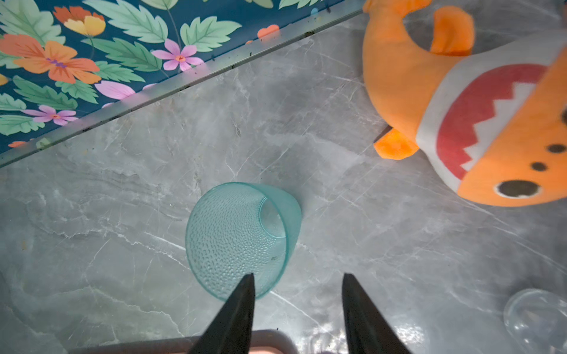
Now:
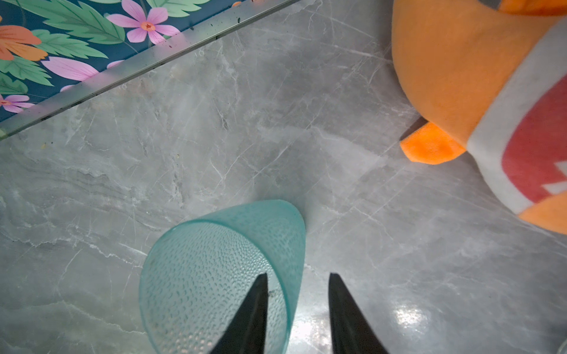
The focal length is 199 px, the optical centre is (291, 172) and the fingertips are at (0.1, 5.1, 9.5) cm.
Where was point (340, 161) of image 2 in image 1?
[329, 159]
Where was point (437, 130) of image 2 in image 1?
[399, 133]
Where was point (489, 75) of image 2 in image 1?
[422, 93]
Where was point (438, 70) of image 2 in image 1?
[392, 90]
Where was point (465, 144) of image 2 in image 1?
[416, 142]
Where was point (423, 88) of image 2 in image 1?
[385, 102]
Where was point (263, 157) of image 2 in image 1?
[268, 158]
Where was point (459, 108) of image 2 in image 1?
[407, 115]
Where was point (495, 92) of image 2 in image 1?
[426, 104]
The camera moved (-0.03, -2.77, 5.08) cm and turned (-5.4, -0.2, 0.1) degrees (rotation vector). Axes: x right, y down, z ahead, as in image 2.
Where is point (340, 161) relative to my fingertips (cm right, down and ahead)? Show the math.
Same point in image 1: (329, 159)
Lens distortion: small
Without the rotation = (329, 159) rotated by (5.4, 0.2, -0.1) degrees = (330, 140)
Disparity in y = 140 − 161 = -21 px
Pixels from centre = 140 − 172 = -32 px
Depth = (focal length × move down − pixels from centre × move ahead) ÷ disparity = (199 × (-2.77) − (-32) × 5.08) ÷ (-21) = (-551.23 − (-162.56)) ÷ (-21) = -388.67 ÷ (-21) = 18.5 cm
Right of the camera = (x − centre x) × depth ÷ focal length = (340 − 291) × 18.5 ÷ 199 = 4.6 cm
Down from the camera = (y − centre y) × depth ÷ focal length = (161 − 172) × 18.5 ÷ 199 = -1.0 cm
Offset = (right, down, depth) − fingertips = (4.6, -1.0, 18.5) − (0.1, 5.1, 9.5) = (4.5, -6.1, 9.0) cm
Would the fingertips close on that exact spot? no
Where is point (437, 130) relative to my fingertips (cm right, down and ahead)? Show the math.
Same point in image 1: (399, 133)
Lens distortion: small
Without the rotation = (399, 133) rotated by (5.4, 0.2, -0.1) degrees = (402, 113)
Disparity in x = 402 − 437 = -35 px
Pixels from centre = 402 − 291 = 111 px
Depth = (focal length × move right − pixels from centre × move ahead) ÷ disparity = (199 × (-0.03) − 111 × 5.08) ÷ (-35) = (-5.97 − 563.88) ÷ (-35) = -569.85 ÷ (-35) = 16.3 cm
Right of the camera ≈ 11.9 cm
Down from the camera ≈ -3.2 cm
Offset = (right, down, depth) − fingertips = (11.9, -3.2, 16.3) − (0.1, 5.1, 9.5) = (11.8, -8.3, 6.8) cm
Would the fingertips close on that exact spot? no
